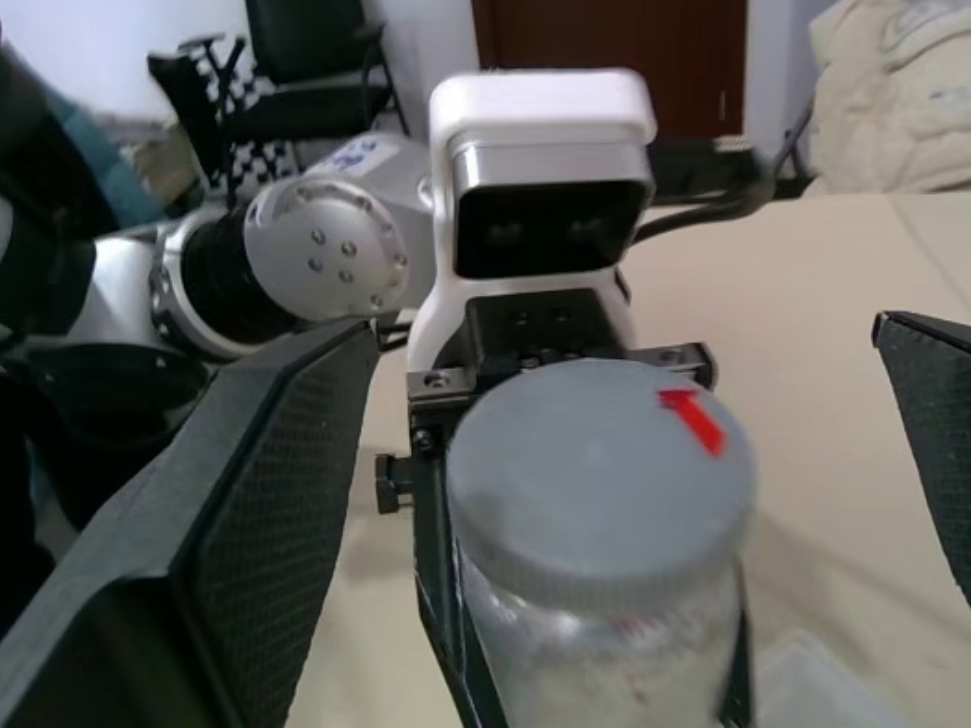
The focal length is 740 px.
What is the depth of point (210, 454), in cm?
6.4
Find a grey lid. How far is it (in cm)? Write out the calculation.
Position in the image: (592, 504)
Opposite edges: (449, 486), (753, 486)
Size in pixels = 753 - 449 = 304 px
Physical size ≈ 4.2 cm
Distance from the camera = focal length · physical size / size in pixels = 740 · 4.2 / 304 = 10.2 cm
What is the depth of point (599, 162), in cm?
15.1
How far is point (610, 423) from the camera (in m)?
0.109
